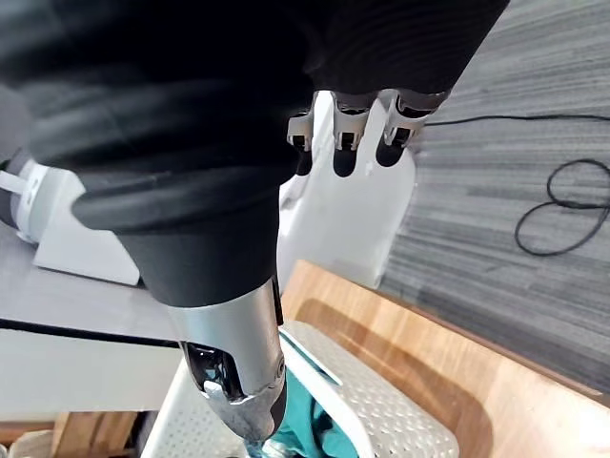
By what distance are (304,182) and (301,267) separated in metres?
0.266

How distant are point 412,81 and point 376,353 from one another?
11.32 inches

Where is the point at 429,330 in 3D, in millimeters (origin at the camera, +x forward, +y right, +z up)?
(283, 129, -88)

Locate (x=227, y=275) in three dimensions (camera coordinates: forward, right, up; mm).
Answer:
(64, -16, -8)

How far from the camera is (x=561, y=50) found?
0.703m

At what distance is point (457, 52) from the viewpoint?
3.07 inches

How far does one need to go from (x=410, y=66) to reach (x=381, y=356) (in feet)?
0.957

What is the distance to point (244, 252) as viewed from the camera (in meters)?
0.065

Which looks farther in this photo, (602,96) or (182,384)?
(602,96)

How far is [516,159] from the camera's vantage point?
28.17 inches

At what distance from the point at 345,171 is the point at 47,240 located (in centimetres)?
46.5

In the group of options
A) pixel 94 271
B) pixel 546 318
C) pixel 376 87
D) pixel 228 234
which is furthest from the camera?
pixel 546 318

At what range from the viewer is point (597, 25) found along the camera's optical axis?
0.653m

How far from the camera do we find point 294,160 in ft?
0.214

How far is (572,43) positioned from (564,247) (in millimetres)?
527

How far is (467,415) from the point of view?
236 mm

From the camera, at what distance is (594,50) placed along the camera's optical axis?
64.7 centimetres

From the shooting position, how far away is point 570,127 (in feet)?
2.122

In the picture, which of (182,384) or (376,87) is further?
(182,384)

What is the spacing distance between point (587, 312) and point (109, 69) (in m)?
0.769

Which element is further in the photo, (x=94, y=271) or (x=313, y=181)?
(x=313, y=181)

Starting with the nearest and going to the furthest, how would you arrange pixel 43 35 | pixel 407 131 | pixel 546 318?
pixel 43 35 < pixel 407 131 < pixel 546 318

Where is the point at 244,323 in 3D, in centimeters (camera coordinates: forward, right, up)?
(7.2, -1.3, -2.1)
